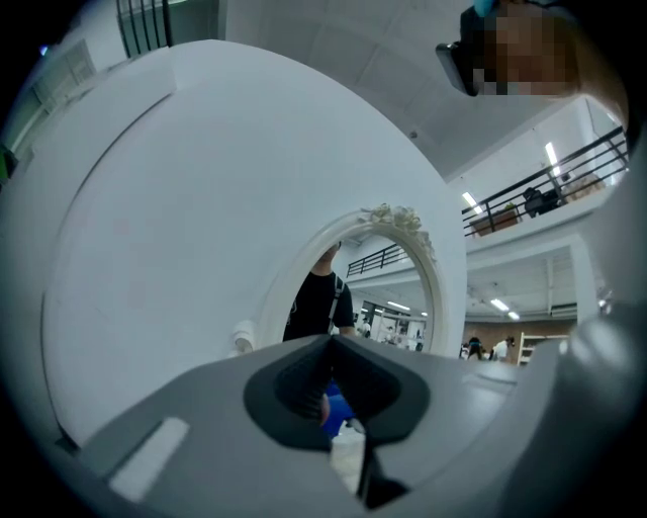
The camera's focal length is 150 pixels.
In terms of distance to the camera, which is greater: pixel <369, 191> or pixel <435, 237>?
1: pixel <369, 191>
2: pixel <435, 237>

2: pixel <435, 237>

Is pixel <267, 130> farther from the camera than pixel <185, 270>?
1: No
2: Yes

2: Yes

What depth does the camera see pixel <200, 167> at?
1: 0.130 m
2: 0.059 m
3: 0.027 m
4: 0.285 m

4: 0.285 m

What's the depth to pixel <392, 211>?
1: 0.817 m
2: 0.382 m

2: 0.382 m

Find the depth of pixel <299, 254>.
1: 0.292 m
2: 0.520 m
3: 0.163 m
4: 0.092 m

1: 0.292 m

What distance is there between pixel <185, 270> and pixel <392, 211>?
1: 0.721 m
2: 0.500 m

2: 0.500 m

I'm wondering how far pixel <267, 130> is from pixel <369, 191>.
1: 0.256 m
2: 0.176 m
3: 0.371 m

3: 0.371 m

